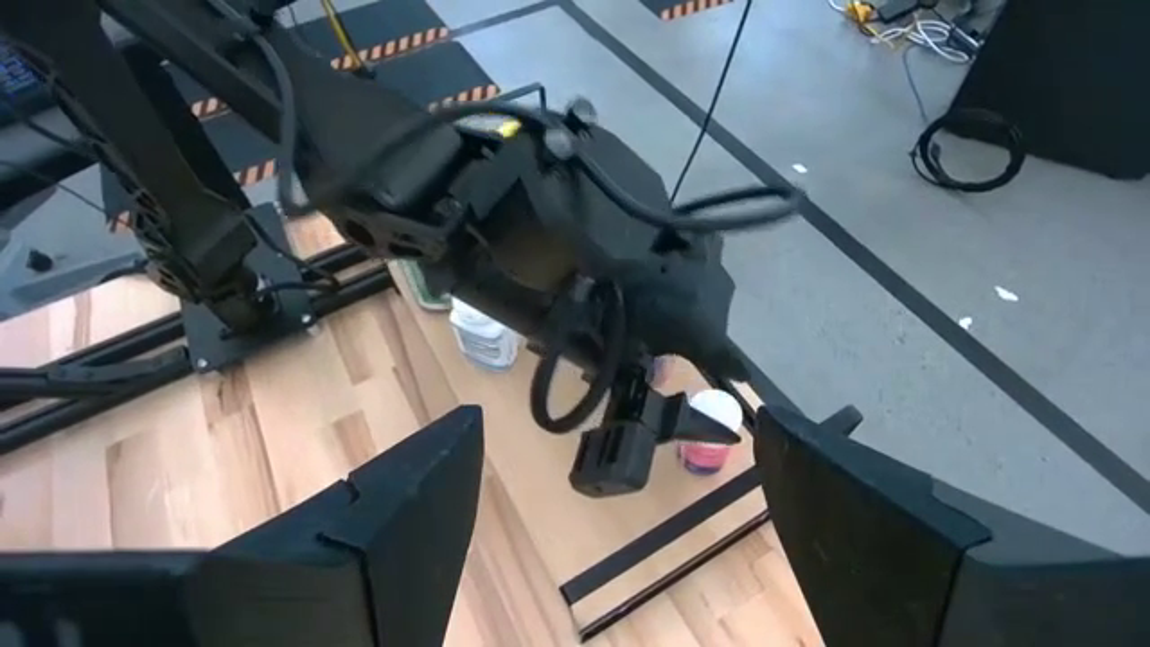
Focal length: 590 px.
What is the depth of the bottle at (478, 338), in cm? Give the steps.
True size ≈ 6.8 cm
Edge pixels: (449, 321), (514, 359)
Size in the image = √((514 − 449)² + (359 − 321)²) = 75 px
Depth = focal length × true size / size in the image = 590 × 6.8 / 75 = 53.5 cm
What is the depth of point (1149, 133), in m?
1.73
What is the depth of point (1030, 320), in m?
1.60
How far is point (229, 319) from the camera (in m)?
0.58
